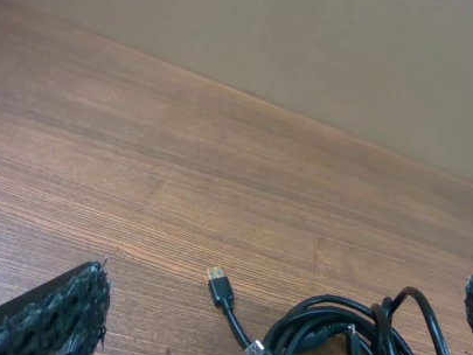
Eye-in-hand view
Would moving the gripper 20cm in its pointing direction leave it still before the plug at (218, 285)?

No.

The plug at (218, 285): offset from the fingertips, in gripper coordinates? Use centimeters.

5.5cm left, 14.2cm down and 13.9cm forward.

